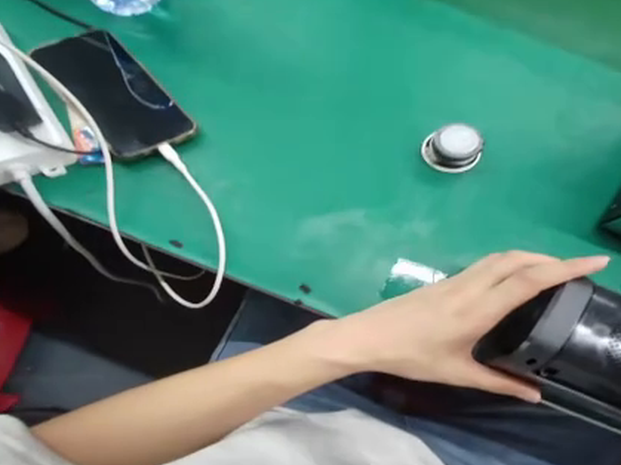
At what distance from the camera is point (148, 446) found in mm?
301

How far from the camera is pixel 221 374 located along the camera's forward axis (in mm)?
329

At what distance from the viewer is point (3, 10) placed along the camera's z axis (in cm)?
47.4

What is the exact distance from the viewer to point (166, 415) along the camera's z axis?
31.2 cm

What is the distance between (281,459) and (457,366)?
161 millimetres

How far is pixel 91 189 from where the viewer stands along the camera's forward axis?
1.332 feet

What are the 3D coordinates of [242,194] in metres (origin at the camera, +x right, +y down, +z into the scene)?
(-0.055, -0.040, 0.406)

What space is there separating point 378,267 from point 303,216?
8.3 cm

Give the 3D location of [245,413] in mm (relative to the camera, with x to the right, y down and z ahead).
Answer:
(-47, 173, 314)

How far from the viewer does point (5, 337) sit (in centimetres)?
97.2

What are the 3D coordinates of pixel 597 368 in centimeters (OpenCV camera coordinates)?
(17.4, 10.8, 25.6)

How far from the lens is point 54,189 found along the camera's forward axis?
0.40m

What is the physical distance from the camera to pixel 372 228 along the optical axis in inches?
15.29

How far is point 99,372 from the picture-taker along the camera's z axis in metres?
1.02

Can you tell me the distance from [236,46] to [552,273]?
37.3 cm
